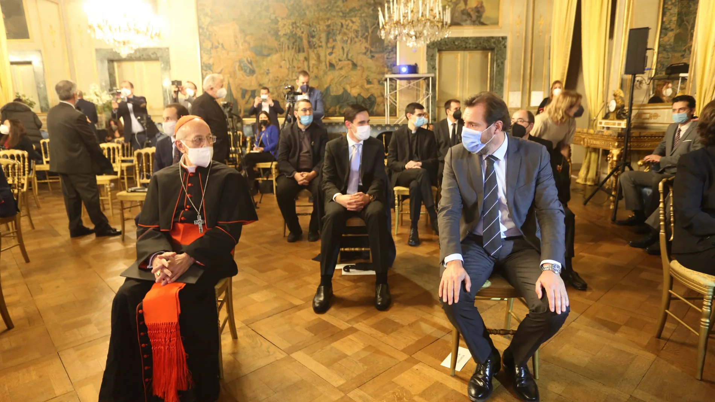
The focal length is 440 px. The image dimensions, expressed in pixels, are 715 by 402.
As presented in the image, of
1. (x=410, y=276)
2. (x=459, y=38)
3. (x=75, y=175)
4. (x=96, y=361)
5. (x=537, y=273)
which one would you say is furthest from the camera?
(x=459, y=38)

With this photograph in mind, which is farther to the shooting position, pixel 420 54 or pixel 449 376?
pixel 420 54

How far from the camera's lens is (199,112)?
4.96 metres

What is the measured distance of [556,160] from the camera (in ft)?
13.3

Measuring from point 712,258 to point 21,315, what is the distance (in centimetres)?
416

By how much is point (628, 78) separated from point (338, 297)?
5.83 meters

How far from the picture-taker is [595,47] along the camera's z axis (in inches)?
278

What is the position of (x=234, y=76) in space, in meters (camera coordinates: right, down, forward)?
(-2.59, -2.63, 9.30)

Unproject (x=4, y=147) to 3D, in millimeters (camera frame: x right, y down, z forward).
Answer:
(-5114, -769, 6414)

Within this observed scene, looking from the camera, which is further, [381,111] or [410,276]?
[381,111]

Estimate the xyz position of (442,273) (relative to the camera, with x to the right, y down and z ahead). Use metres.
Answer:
(0.40, 0.34, 2.06)

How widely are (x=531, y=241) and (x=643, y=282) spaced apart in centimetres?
178

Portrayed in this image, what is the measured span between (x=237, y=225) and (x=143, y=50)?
8.84m

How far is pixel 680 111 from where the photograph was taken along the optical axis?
432cm

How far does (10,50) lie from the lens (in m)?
9.10

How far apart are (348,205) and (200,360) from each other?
1.52m

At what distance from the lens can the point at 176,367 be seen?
1929mm

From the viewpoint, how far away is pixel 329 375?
2.22 meters

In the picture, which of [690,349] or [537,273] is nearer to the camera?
[537,273]

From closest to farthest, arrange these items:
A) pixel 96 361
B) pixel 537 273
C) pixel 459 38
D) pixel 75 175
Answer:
pixel 537 273, pixel 96 361, pixel 75 175, pixel 459 38

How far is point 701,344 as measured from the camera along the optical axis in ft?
6.95

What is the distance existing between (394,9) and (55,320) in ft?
21.9

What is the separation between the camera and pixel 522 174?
2.12m
